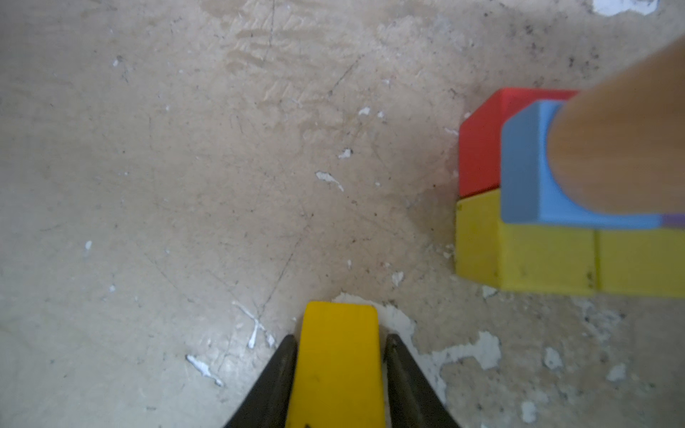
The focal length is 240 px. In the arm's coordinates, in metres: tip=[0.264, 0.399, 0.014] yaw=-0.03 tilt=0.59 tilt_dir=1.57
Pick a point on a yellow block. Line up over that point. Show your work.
Yellow block: pixel (336, 397)
Going straight down, the gripper lands at: (338, 349)
Error right in the picture ≈ 0.000 m
Error up in the picture ≈ -0.007 m
Picture right, in the arm's axes = (cos(yaw), sin(yaw)) = (cos(-0.03), sin(-0.03)) = (1.000, -0.030)
Picture up, in the arm's axes = (-sin(yaw), cos(yaw)) = (0.030, 1.000)
Move = error right * picture right + error up * picture up = 0.000 * (1.000, -0.030) + (-0.007) * (0.030, 1.000) = (0.000, -0.007) m
Goal = tip + move = (0.264, 0.399) + (0.000, -0.007) = (0.264, 0.392) m
Distance to move = sqrt(0.000^2 + (-0.007)^2) = 0.007 m
Lined up before the move (within 0.02 m)? 0.007 < 0.02, so yes
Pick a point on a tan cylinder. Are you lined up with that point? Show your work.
Tan cylinder: pixel (617, 131)
Going straight down, the gripper lands at: (338, 349)
Error right in the picture ≈ 0.052 m
Error up in the picture ≈ 0.058 m
Picture right, in the arm's axes = (cos(yaw), sin(yaw)) = (cos(-0.03), sin(-0.03)) = (1.000, -0.030)
Picture up, in the arm's axes = (-sin(yaw), cos(yaw)) = (0.030, 1.000)
Move = error right * picture right + error up * picture up = 0.052 * (1.000, -0.030) + 0.058 * (0.030, 1.000) = (0.054, 0.056) m
Goal = tip + move = (0.264, 0.399) + (0.054, 0.056) = (0.318, 0.455) m
Distance to move = sqrt(0.054^2 + 0.056^2) = 0.078 m
Lined up (within 0.02 m)? 0.078 >= 0.02, so no
